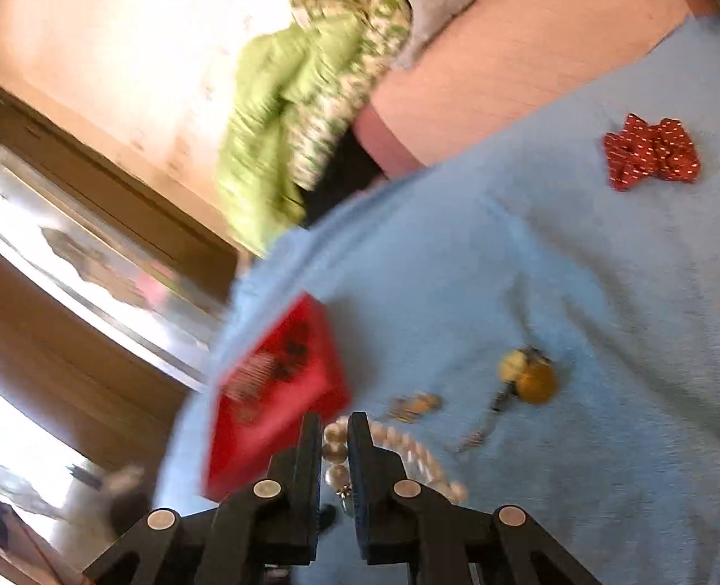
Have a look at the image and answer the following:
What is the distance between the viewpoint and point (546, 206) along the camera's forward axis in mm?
282

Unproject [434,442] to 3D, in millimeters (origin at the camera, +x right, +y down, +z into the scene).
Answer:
(55, 104, 222)

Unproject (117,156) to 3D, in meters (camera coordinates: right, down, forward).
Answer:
(-1.006, -0.625, 1.111)

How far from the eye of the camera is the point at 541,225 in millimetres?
275

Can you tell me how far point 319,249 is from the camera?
672 mm

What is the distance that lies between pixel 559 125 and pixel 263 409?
55.0 cm

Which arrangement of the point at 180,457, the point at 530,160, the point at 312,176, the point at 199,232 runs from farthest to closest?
the point at 199,232, the point at 312,176, the point at 180,457, the point at 530,160

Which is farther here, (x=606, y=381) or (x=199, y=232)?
(x=199, y=232)

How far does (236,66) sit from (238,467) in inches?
36.05

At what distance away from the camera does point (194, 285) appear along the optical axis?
1.23 metres

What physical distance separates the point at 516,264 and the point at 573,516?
205 mm

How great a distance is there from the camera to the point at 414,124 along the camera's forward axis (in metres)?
0.55

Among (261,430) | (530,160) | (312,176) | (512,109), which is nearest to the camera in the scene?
(530,160)

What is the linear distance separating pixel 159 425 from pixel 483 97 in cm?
128.3

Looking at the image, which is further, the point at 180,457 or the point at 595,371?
the point at 180,457

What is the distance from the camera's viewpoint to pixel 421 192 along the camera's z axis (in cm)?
53.2

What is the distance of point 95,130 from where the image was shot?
105.6cm

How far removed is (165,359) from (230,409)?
0.74 m

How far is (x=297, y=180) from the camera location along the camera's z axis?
78.5 cm

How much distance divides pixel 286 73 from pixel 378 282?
1.676 ft

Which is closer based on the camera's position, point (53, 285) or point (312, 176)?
point (312, 176)

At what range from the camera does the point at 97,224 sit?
102.0 centimetres

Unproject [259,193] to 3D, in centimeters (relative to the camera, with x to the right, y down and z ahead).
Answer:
(-23.5, -24.3, 77.8)
